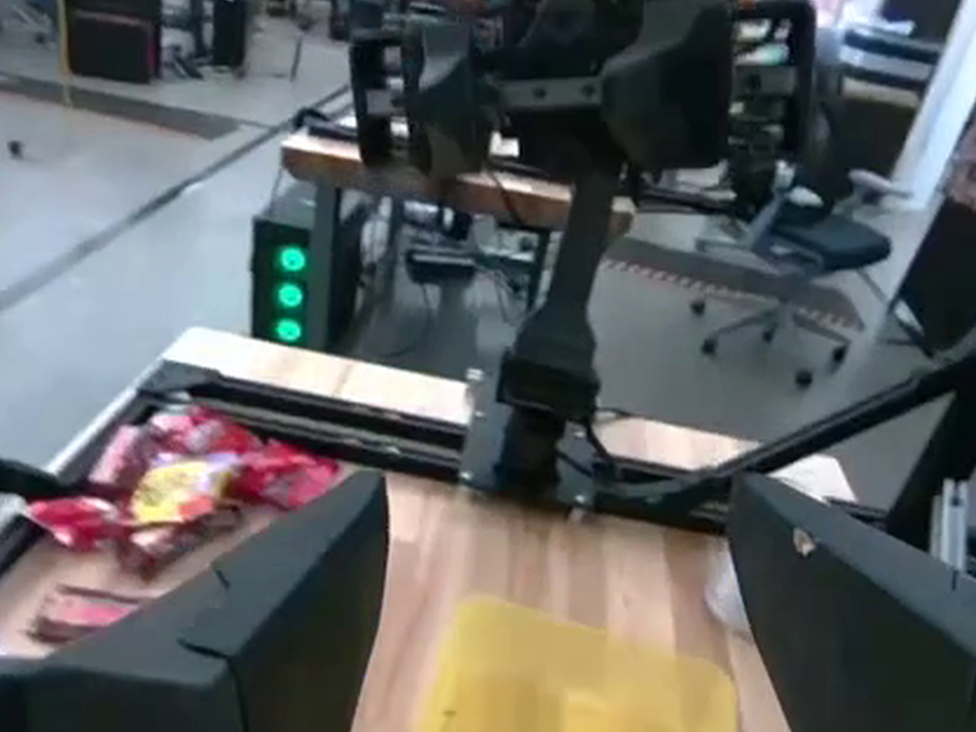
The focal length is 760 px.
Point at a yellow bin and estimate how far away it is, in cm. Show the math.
Pixel: (569, 712)
Edge pixels: (427, 696), (736, 696)
Size in pixels = 736 - 427 = 309 px
Actual size ≈ 19.7 cm
Depth = focal length × actual size / size in pixels = 760 × 19.7 / 309 = 48.5 cm
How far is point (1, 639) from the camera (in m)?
0.495
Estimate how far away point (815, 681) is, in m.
0.083
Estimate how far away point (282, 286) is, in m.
2.307
